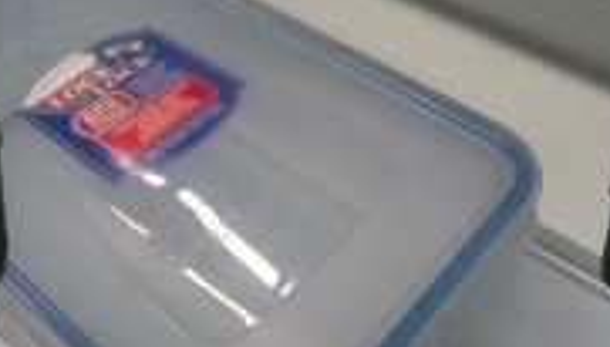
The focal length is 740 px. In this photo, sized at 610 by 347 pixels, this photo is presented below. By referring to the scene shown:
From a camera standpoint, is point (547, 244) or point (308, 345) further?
point (547, 244)

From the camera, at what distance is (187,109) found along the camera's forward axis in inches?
8.00

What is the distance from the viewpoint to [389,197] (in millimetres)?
189

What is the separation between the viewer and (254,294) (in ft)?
0.542

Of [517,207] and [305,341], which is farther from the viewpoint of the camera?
[517,207]

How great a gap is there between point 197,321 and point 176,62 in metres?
0.088

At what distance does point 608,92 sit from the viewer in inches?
11.81

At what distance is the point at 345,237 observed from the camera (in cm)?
17.9

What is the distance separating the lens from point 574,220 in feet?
0.841

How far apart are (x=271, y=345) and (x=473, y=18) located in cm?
21.8

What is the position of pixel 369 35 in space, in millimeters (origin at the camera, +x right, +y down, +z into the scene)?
(27, -60, 319)

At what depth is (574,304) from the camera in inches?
9.81

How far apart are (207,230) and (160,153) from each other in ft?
0.094

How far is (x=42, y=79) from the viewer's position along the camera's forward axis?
20.8 centimetres

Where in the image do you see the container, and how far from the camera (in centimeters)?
(176, 207), 17.9 centimeters

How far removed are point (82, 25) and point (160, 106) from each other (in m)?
0.048

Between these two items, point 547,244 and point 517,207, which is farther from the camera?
point 547,244

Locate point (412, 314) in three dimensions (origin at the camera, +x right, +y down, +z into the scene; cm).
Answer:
(2.3, 3.1, 16.9)
